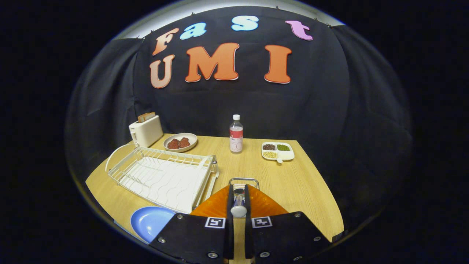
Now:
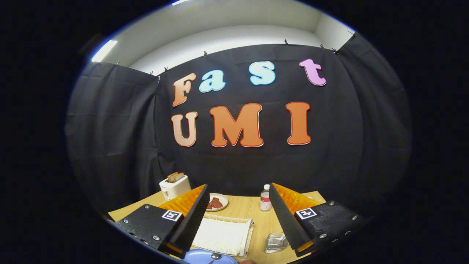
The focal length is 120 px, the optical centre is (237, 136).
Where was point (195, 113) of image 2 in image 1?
[172, 56]
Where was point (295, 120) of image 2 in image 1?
[274, 59]
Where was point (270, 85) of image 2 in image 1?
[251, 31]
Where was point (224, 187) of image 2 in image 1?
[197, 129]
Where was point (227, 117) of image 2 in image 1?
[203, 55]
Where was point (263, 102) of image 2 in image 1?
[241, 43]
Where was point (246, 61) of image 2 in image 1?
[230, 15]
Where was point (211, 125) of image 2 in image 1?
[186, 63]
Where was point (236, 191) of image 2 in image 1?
[208, 132]
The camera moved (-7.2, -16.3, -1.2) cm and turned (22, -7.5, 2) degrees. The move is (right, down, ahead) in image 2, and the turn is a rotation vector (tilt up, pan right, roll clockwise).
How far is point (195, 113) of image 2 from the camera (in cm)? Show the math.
Same point in image 1: (172, 56)
Lens distortion: too large to triangulate
Depth: about 80.5 cm
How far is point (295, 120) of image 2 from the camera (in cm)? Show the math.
Same point in image 1: (274, 59)
Lens distortion: too large to triangulate
Depth: about 64.0 cm
